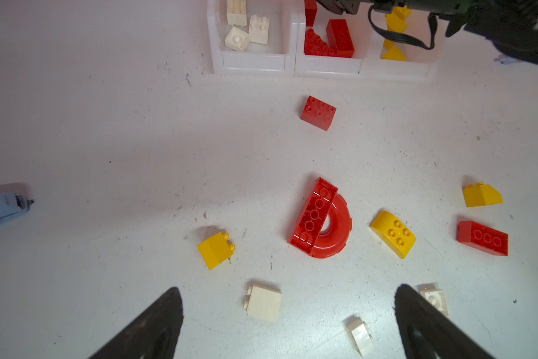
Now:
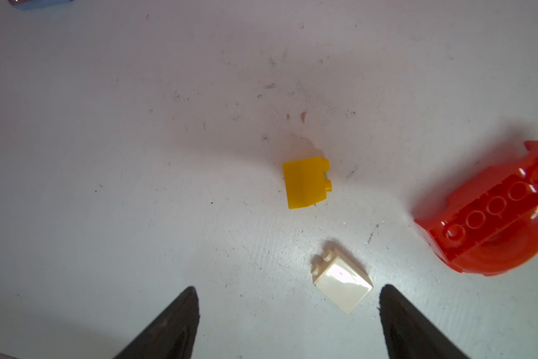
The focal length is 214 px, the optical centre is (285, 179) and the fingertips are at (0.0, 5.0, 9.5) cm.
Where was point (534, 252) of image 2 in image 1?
[349, 228]
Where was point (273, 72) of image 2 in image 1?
[179, 199]
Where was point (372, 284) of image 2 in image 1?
[282, 294]
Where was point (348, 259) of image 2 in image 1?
[263, 286]
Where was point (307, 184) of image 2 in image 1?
[217, 250]
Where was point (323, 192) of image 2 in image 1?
[230, 251]
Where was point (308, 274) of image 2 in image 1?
[243, 313]
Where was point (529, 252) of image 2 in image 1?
[347, 229]
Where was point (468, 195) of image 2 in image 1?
[300, 215]
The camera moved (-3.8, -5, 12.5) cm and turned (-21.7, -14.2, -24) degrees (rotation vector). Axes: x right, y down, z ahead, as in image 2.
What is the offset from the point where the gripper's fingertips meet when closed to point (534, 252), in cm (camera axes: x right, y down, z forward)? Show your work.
Match in image 1: (349, 228)
Lens distortion: small
Without the rotation = (349, 228) rotated by (21.7, 14.2, 24) degrees = (397, 183)
Disparity in x = 397 - 534 = -137 px
Pixels from centre = 397 - 285 = 112 px
Depth = (focal length × move right - pixels from centre × move ahead) / disparity = (214 × (-3.8) - 112 × 12.5) / (-137) = (-813.2 - 1400) / (-137) = -2213.2 / (-137) = 16.2 cm
Right of the camera ≈ 18.9 cm
Down from the camera ≈ 5.2 cm
From the fingertips = (right, down, depth) - fingertips = (18.9, 5.2, 16.2) - (0.0, 5.0, 9.5) = (18.9, 0.2, 6.7) cm
If I closed now, would that point be between the fingertips? no
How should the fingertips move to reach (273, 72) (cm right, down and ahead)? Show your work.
Match in image 1: (179, 199)
Lens distortion: small
Without the rotation = (179, 199) rotated by (21.7, 14.2, 24) degrees = (251, 86)
Disparity in x = 251 - 273 = -22 px
Pixels from centre = 251 - 285 = -34 px
Depth = (focal length × move right - pixels from centre × move ahead) / disparity = (214 × (-3.8) - (-34) × 12.5) / (-22) = (-813.2 - (-425)) / (-22) = -388.2 / (-22) = 17.6 cm
Right of the camera ≈ -1.0 cm
Down from the camera ≈ -8.2 cm
From the fingertips = (right, down, depth) - fingertips = (-1.0, -8.2, 17.6) - (0.0, 5.0, 9.5) = (-1.0, -13.2, 8.1) cm
If I closed now, would that point be between the fingertips? no
